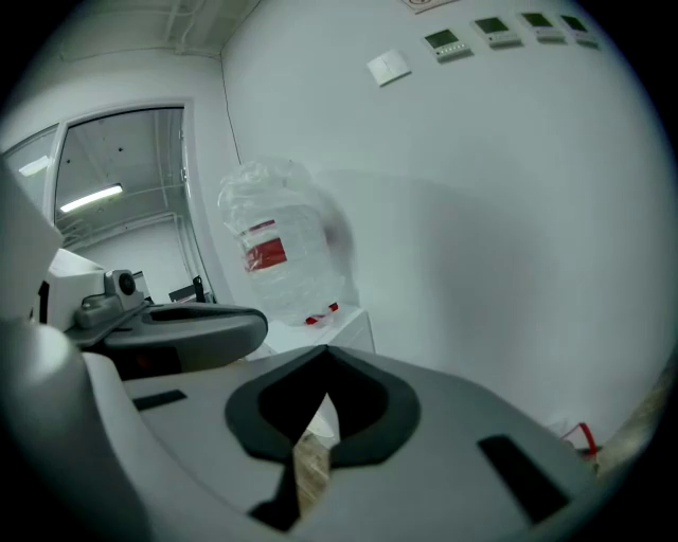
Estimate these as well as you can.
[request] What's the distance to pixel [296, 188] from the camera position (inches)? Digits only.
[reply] 12.7
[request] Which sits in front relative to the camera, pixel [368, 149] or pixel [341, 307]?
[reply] pixel [368, 149]
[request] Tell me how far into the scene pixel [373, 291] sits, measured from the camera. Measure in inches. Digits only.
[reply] 17.9
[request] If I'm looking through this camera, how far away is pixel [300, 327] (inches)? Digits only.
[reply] 16.5
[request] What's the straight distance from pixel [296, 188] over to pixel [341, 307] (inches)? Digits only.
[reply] 14.0
